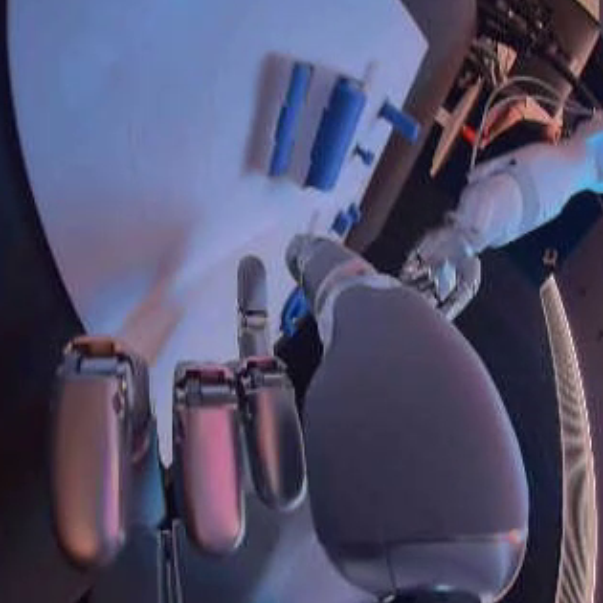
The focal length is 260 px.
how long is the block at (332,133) 6.3cm
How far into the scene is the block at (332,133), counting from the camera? 14.0cm
